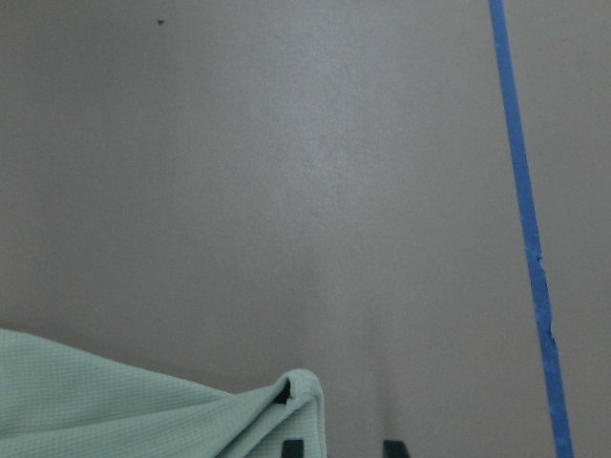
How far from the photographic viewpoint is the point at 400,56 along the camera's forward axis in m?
0.28

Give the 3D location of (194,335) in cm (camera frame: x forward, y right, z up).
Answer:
(23.0, -5.9, -5.6)

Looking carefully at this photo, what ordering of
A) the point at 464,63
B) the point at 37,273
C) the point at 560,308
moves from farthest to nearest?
the point at 464,63 → the point at 560,308 → the point at 37,273

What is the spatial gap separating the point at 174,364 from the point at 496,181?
0.706 ft

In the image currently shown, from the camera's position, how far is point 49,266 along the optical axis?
0.23 m

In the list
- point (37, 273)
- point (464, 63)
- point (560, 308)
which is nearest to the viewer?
point (37, 273)

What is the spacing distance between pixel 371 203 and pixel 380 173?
0.02 m

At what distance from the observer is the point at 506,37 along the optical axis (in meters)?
0.30

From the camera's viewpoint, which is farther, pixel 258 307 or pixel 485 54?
pixel 485 54

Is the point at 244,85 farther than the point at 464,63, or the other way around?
the point at 464,63

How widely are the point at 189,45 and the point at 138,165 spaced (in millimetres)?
82

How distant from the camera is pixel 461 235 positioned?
0.26m

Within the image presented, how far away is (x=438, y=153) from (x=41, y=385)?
0.816 feet

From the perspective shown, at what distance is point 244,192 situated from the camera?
0.25 metres

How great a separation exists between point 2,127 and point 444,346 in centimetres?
27.3

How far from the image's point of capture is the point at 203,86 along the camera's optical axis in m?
0.26

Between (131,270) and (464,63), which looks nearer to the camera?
(131,270)

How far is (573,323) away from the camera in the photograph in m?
0.26

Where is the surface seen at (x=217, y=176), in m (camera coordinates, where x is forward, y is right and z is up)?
(0.252, -0.051, 0.029)

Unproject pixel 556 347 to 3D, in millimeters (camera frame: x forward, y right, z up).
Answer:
(254, 144, -70)

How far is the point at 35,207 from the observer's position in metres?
0.23

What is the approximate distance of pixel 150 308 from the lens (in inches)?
9.07

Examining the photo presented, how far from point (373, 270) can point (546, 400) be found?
12.1 centimetres
